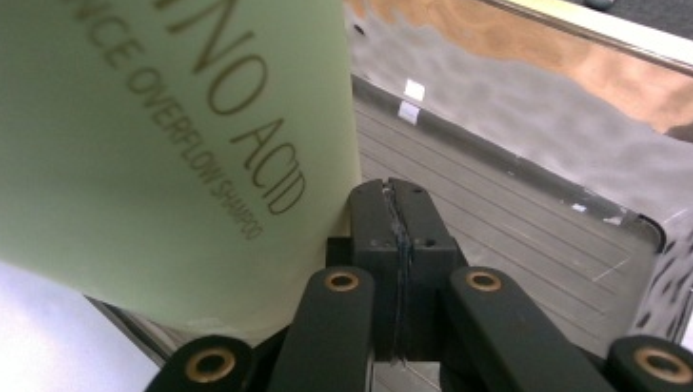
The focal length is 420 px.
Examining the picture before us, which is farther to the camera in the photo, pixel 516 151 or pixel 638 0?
pixel 638 0

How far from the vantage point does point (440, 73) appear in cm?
18.9

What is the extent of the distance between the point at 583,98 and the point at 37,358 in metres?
0.245

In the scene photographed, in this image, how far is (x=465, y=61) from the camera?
0.173 meters

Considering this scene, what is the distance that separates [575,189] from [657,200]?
3.1 cm

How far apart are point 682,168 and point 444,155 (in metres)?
0.092

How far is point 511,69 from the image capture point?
162mm

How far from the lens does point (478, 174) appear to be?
196 millimetres

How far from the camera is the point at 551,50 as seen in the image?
145 millimetres

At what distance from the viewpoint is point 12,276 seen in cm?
19.5

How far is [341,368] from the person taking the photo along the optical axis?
5.4cm

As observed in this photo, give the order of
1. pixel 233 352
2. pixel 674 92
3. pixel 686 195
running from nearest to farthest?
pixel 233 352, pixel 674 92, pixel 686 195

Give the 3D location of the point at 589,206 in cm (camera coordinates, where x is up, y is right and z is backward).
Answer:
(-0.5, 10.8, -18.3)

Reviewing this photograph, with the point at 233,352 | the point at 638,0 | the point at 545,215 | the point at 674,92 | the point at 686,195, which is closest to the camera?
the point at 233,352

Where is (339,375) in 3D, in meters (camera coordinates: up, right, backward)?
(-0.023, -0.001, -0.053)

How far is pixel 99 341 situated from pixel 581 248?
20.9 cm

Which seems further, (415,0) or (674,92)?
(415,0)

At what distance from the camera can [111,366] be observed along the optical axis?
6.76 inches

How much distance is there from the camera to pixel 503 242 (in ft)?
0.590

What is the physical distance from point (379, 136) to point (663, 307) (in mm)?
135

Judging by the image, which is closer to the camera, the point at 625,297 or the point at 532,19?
the point at 532,19

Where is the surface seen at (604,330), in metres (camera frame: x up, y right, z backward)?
(-0.052, 0.101, -0.160)
